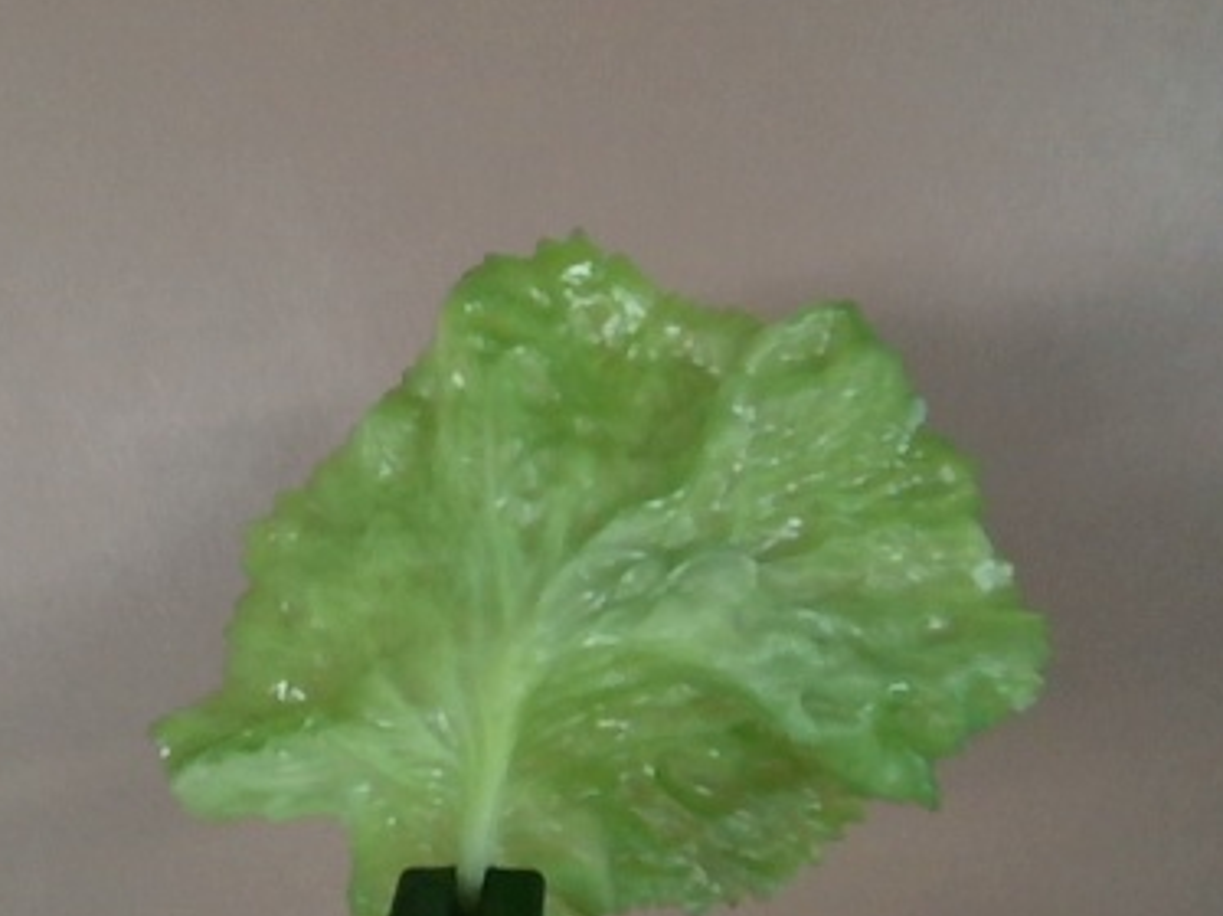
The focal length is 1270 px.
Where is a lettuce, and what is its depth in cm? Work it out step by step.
Position in the image: (603, 610)
Opposite edges: (363, 423), (838, 834)
Size in pixels = √((838 − 363)² + (834 − 423)²) = 628 px
Actual size ≈ 9.0 cm
Depth = focal length × actual size / size in pixels = 1270 × 9.0 / 628 = 18.2 cm
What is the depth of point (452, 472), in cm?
17.8
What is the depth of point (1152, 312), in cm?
34.2
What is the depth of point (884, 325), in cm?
34.6
